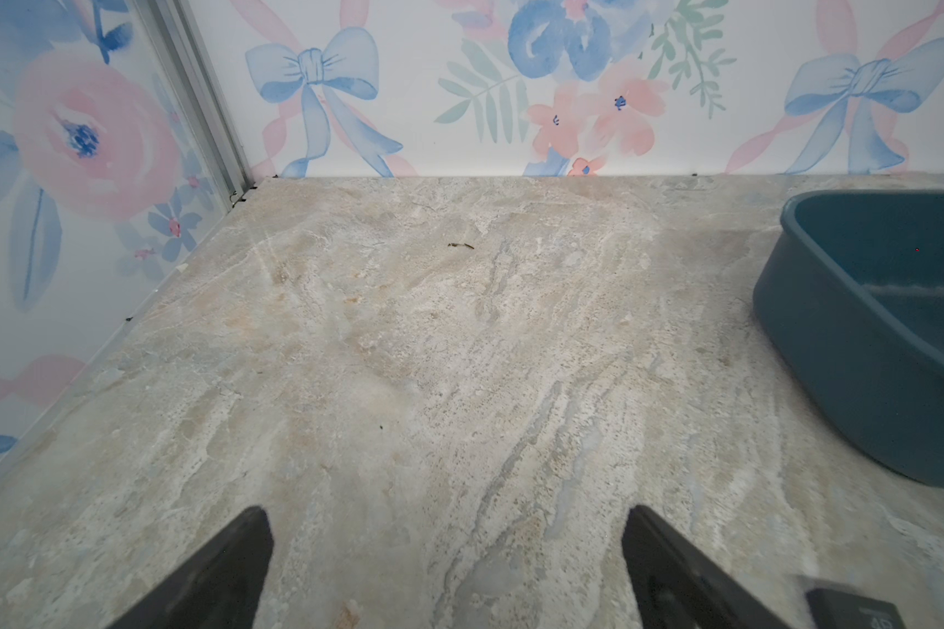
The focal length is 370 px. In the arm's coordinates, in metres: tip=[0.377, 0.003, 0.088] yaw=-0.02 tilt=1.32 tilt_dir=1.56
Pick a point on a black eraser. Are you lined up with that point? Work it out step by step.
Black eraser: pixel (845, 613)
Going straight down, the gripper lands at: (459, 607)
Offset right in the image ≈ 0.139 m
Offset up in the image ≈ -0.005 m
Image right, in the arm's axes = (cos(yaw), sin(yaw)) = (cos(-0.02), sin(-0.02)) = (1.000, -0.020)
Image up, in the arm's axes = (-sin(yaw), cos(yaw)) = (0.020, 1.000)
Move = offset right × image right + offset up × image up = 0.139 × (1.000, -0.020) + (-0.005) × (0.020, 1.000) = (0.139, -0.008) m
Target = tip + move = (0.377, 0.003) + (0.139, -0.008) = (0.516, -0.005) m
Distance to move = √(0.139² + (-0.008)²) = 0.139 m
Lined up (within 0.02 m)? 0.139 ≥ 0.02, so no
